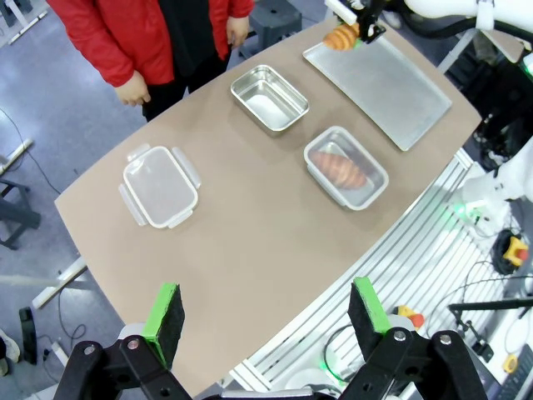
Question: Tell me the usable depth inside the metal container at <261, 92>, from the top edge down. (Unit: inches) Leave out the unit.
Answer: 2

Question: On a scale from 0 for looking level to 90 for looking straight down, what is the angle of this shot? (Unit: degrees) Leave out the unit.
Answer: 74

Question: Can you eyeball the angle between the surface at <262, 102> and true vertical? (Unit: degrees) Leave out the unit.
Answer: 87

